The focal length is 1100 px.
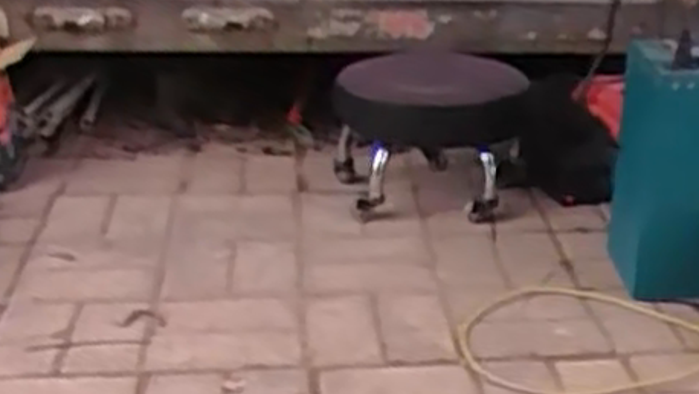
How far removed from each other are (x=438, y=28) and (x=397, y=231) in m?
0.418

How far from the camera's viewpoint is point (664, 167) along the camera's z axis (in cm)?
155.3

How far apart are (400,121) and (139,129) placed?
63.4cm

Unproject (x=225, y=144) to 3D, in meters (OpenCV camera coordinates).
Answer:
(-0.226, -0.095, 2.080)

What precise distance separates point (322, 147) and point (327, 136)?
2.2cm

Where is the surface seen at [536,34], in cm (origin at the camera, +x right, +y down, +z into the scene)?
(32.8, -28.3, 193.0)

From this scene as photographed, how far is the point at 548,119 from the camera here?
1834 mm

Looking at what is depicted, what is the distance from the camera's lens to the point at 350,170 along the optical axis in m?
1.923

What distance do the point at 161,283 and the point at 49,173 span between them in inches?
19.64

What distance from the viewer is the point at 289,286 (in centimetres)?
152.1

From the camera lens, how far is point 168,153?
2034mm

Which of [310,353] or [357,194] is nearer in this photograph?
[310,353]

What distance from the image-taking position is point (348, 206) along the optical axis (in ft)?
5.875

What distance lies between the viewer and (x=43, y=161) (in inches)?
79.07

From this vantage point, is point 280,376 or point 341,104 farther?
point 341,104

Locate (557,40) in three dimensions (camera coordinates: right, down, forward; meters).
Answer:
(0.362, -0.271, 1.913)

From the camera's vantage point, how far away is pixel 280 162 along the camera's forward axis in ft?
6.559

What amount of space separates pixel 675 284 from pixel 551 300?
34.6cm

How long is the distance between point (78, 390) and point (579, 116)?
3.068 feet

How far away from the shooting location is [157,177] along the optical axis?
1.936 metres
